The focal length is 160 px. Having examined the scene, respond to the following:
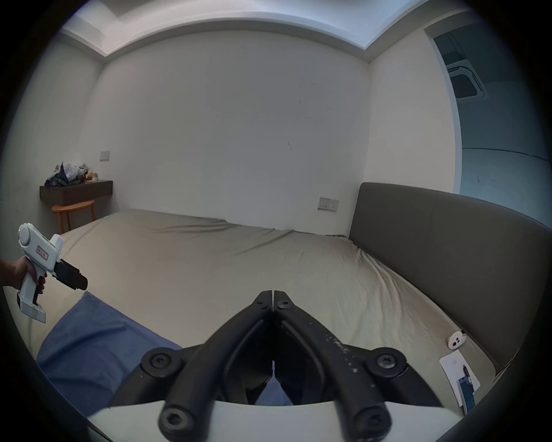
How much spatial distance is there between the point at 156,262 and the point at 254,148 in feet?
3.179

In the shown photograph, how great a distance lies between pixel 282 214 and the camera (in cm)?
126.9

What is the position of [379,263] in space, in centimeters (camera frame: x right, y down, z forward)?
(64.2, 26.2, 86.6)

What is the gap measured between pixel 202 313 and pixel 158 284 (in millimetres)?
197

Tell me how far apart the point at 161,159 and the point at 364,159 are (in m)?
1.688

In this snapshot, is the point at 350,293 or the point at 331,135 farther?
the point at 331,135

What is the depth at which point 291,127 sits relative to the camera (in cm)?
110.7

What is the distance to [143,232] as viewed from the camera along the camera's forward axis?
0.735 metres

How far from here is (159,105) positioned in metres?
0.908

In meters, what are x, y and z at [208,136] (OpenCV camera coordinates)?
(-0.512, -0.637, 1.053)

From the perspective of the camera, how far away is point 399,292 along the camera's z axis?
0.564 m

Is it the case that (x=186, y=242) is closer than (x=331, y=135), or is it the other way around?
(x=186, y=242)

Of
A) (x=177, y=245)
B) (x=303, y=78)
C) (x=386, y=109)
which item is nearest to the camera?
(x=177, y=245)

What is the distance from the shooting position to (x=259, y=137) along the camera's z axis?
110.2 cm

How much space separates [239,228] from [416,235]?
1.115 m

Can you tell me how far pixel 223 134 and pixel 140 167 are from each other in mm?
792

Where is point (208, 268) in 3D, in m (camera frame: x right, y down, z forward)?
(-0.266, 0.184, 0.590)

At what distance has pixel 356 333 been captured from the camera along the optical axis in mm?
364

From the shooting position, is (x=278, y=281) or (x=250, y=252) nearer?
(x=278, y=281)

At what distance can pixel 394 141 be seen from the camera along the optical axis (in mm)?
879

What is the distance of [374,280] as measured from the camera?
0.672 m

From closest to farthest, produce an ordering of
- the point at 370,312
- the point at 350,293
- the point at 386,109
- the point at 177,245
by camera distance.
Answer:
1. the point at 370,312
2. the point at 350,293
3. the point at 177,245
4. the point at 386,109

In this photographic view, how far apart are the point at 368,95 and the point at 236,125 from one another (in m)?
1.255
